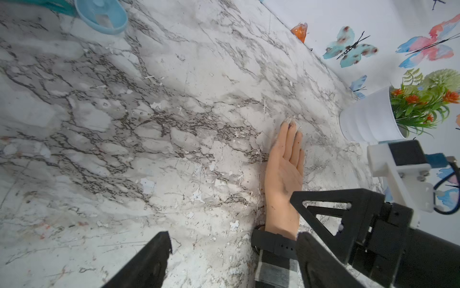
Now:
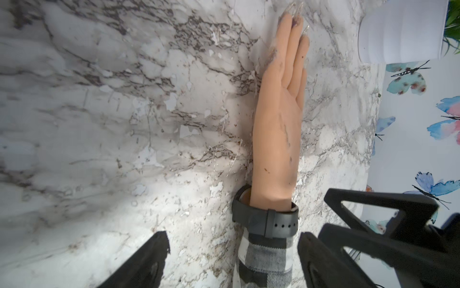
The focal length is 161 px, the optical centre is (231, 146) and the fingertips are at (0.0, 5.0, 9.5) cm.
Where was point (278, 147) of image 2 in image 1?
[277, 191]
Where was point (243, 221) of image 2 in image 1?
[259, 243]
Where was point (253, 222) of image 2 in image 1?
[265, 242]
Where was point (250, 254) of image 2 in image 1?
[262, 271]
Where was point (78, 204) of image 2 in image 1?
[162, 217]
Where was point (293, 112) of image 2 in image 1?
[293, 174]
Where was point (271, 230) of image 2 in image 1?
[278, 249]
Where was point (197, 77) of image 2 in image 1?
[226, 153]
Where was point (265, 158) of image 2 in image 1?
[271, 199]
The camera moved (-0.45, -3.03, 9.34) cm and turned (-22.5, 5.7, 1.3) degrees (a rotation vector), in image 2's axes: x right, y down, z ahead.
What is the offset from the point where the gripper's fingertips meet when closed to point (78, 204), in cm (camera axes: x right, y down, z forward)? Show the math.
In image 1: (162, 217)
Lens distortion: small
With the camera's turn undone = (162, 217) rotated by (22.5, -5.7, -1.3) degrees = (150, 153)
Parallax in x = 150 − 78 = 72 px
Pixels from centre = 150 − 231 = -81 px
Depth = (focal length × move right − pixels from centre × move ahead) / parallax = (161 × (-0.45) − (-81) × 9.34) / 72 = (-72.45 − (-756.54)) / 72 = 684.09 / 72 = 9.5 cm
Right of the camera ≈ -9.1 cm
Down from the camera ≈ 3.2 cm
Offset = (right, down, depth) − fingertips = (-9.1, 3.2, 9.5) − (0.0, 5.0, 9.5) = (-9.1, -1.8, 0.0) cm
Between the fingers? no
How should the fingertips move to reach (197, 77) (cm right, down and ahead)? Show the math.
In image 1: (226, 153)
Lens distortion: small
With the camera's turn undone = (226, 153) rotated by (22.5, -5.7, -1.3) degrees = (208, 87)
Parallax in x = 208 − 197 = 11 px
Pixels from centre = 208 − 231 = -23 px
Depth = (focal length × move right − pixels from centre × move ahead) / parallax = (161 × (-0.45) − (-23) × 9.34) / 11 = (-72.45 − (-214.82)) / 11 = 142.37 / 11 = 12.9 cm
Right of the camera ≈ -2.8 cm
Down from the camera ≈ -5.2 cm
Offset = (right, down, depth) − fingertips = (-2.8, -5.2, 12.9) − (0.0, 5.0, 9.5) = (-2.8, -10.2, 3.4) cm
Between the fingers? no
